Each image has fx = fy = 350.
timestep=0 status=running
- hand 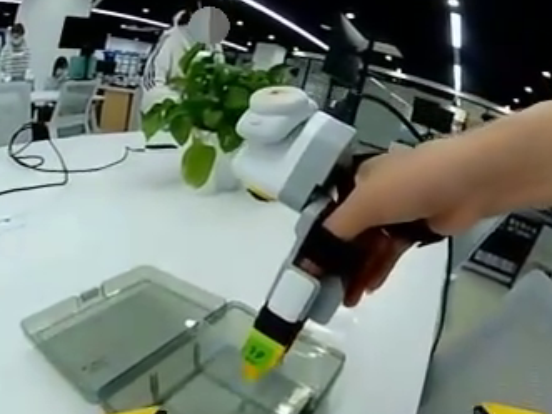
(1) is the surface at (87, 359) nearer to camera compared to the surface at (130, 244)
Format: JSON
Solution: {"value": true}
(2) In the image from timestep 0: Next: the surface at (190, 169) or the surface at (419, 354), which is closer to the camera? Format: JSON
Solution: {"value": "surface at (419, 354)"}
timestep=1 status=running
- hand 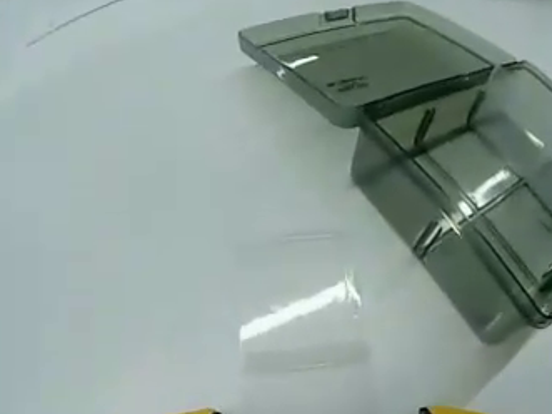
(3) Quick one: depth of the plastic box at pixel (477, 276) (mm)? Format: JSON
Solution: {"value_mm": 116}
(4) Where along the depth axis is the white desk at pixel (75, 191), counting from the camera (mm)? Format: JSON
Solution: {"value_mm": 186}
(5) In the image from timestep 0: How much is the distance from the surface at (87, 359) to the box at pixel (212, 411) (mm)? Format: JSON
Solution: {"value_mm": 107}
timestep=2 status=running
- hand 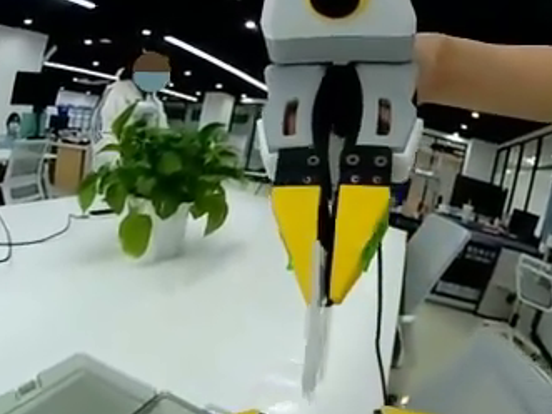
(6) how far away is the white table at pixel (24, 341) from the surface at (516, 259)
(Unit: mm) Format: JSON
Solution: {"value_mm": 3153}
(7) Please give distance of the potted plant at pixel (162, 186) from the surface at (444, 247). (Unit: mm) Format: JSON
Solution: {"value_mm": 947}
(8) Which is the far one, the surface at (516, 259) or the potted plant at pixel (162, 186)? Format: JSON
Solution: {"value": "surface at (516, 259)"}
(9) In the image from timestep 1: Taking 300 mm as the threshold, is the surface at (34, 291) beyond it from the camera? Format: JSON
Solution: {"value": false}
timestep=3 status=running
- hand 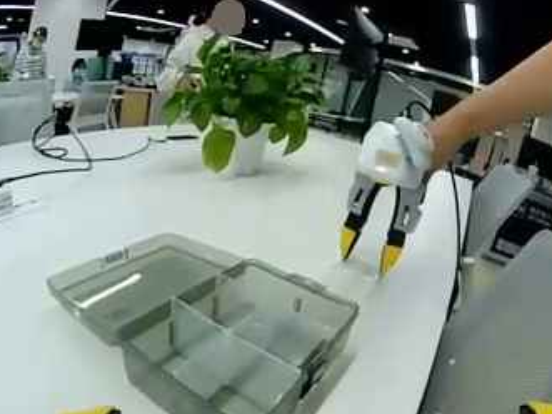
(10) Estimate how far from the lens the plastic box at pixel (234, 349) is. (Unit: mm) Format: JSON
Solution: {"value_mm": 228}
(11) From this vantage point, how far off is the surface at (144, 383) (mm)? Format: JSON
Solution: {"value_mm": 205}
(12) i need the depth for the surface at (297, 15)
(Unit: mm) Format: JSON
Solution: {"value_mm": 5247}
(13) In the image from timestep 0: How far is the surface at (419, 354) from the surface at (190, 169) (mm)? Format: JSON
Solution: {"value_mm": 538}
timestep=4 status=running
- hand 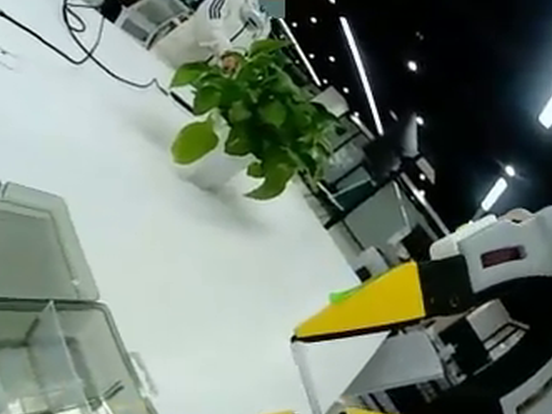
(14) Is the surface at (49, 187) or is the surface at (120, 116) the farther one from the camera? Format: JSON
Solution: {"value": "surface at (120, 116)"}
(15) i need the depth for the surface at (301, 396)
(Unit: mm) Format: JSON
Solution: {"value_mm": 469}
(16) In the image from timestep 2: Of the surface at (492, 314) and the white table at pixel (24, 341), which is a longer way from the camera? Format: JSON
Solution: {"value": "surface at (492, 314)"}
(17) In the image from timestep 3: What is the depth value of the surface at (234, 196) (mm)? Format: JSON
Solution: {"value_mm": 670}
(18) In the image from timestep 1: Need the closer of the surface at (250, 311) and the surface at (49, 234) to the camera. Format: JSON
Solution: {"value": "surface at (250, 311)"}
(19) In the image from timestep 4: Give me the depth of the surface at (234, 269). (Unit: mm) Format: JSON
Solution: {"value_mm": 595}
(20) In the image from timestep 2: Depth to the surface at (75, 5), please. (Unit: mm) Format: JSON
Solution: {"value_mm": 3849}
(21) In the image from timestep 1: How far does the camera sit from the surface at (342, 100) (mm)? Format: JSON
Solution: {"value_mm": 176}
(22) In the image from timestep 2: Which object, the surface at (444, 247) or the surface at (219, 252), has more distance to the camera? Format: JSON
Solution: {"value": "surface at (444, 247)"}
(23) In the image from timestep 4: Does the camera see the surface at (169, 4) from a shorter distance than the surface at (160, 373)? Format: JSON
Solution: {"value": false}
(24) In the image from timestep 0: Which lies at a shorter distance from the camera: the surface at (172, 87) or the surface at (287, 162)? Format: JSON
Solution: {"value": "surface at (287, 162)"}
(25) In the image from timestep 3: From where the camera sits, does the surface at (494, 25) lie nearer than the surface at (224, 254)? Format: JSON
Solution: {"value": false}
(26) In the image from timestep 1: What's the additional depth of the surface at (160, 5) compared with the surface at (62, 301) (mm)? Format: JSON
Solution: {"value_mm": 178}
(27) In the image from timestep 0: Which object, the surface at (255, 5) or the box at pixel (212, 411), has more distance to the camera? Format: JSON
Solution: {"value": "surface at (255, 5)"}
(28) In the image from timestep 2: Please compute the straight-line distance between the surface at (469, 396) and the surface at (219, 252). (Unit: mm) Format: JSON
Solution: {"value_mm": 692}
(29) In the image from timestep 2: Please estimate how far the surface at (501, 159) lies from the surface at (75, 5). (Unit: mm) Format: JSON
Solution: {"value_mm": 7162}
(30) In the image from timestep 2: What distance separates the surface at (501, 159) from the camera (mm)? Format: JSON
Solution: {"value_mm": 5140}
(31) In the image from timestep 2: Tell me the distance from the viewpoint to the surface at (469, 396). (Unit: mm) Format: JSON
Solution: {"value_mm": 239}
